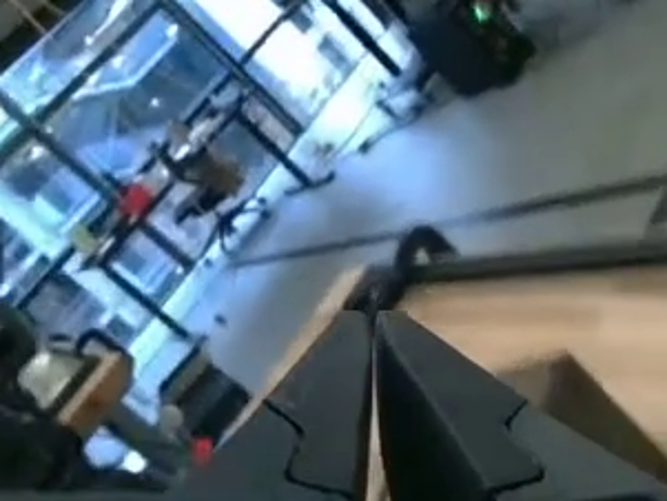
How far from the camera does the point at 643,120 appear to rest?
8.226ft

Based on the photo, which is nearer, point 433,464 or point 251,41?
point 433,464

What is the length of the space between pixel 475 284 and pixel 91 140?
385.2 cm

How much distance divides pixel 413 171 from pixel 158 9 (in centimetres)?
182.0

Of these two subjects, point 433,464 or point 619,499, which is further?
point 433,464

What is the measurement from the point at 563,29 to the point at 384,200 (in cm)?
124.9

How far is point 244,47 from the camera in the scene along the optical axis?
437.6 cm

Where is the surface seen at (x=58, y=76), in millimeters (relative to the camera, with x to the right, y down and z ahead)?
(-1573, -995, 4061)

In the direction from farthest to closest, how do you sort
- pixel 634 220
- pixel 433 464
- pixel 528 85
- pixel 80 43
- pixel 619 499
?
pixel 80 43, pixel 528 85, pixel 634 220, pixel 433 464, pixel 619 499

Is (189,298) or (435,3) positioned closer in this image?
(435,3)

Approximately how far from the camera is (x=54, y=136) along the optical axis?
4.059 metres

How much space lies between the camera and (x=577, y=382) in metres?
0.368

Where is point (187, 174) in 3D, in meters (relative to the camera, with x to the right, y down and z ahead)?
(-0.889, -0.464, 4.355)

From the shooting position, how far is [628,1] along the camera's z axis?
332.4 centimetres

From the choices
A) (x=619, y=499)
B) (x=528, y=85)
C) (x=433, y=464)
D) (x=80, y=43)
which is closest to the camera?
(x=619, y=499)

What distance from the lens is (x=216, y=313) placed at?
4.366 m

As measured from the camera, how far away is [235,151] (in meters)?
4.462

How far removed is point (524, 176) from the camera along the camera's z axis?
2868 millimetres

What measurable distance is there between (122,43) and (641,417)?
421.0 cm

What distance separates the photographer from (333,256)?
3.751 m

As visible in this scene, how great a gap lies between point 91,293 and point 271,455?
14.248 ft

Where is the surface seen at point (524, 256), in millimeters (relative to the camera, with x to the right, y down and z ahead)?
(164, 5, 629)

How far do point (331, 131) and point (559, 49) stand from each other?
5.232ft
